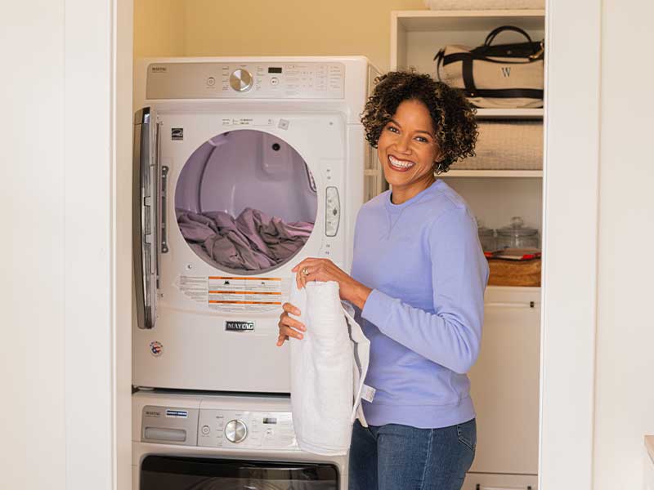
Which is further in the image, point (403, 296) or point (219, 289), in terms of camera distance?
point (219, 289)

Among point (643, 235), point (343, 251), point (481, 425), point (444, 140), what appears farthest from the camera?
point (481, 425)

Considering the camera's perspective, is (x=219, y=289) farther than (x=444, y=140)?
Yes

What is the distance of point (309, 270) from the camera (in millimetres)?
1786

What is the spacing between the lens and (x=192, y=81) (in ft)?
7.84

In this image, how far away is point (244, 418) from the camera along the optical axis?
93.0 inches

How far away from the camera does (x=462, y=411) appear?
5.78ft

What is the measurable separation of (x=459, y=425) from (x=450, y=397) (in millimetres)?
64

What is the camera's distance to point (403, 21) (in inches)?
125

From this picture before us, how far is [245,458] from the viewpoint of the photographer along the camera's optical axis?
238 cm

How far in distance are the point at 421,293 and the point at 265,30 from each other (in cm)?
206

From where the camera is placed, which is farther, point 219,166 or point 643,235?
point 219,166

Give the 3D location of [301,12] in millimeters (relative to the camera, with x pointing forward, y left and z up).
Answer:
(3477, 107, 967)

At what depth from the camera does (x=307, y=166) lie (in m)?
2.40

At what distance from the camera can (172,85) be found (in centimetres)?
240

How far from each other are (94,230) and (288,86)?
0.84 m

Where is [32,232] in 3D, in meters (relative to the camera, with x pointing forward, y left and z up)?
(1.77, 0.62, 0.03)

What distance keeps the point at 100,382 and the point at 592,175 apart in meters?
1.06

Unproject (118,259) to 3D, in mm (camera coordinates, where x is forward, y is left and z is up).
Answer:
(1750, 437, -30)

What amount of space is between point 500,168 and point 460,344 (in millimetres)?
1526

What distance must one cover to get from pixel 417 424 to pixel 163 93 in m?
1.25

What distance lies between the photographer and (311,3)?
3477 mm

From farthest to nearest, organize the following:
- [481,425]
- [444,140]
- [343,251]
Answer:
[481,425], [343,251], [444,140]
